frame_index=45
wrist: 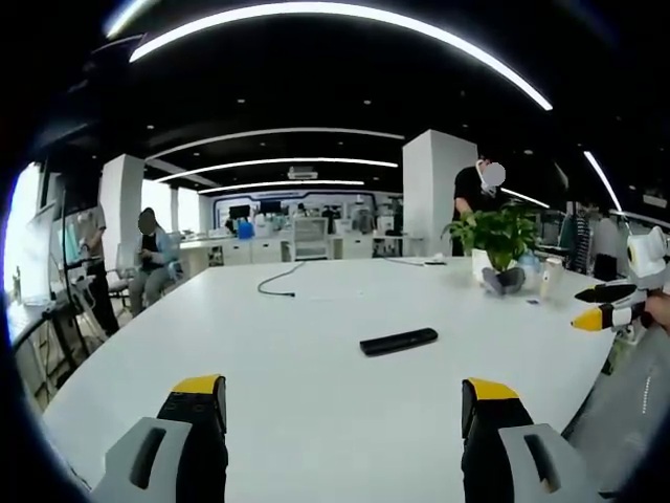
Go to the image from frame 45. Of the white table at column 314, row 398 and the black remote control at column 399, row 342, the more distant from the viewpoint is the black remote control.
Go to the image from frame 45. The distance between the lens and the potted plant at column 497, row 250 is 646 millimetres.
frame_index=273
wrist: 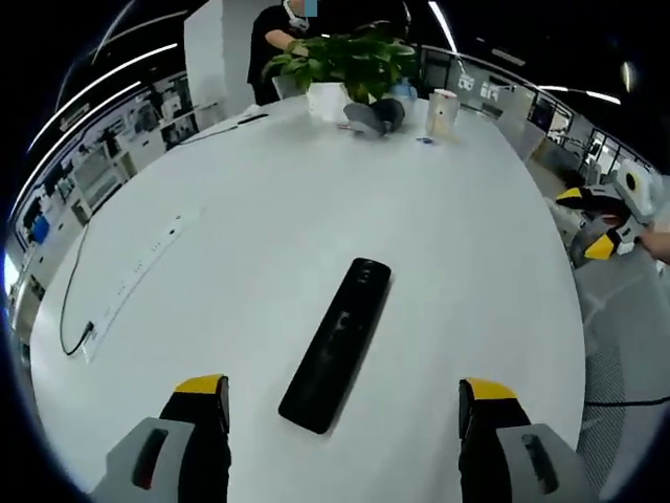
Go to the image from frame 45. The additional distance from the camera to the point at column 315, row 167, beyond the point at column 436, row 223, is 2248 millimetres.
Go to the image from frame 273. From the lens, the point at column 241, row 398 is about 140 millimetres away.
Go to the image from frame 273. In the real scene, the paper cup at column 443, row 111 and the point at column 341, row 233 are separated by 461 millimetres, point to point.
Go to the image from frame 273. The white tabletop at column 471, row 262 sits 228 millimetres from the camera.
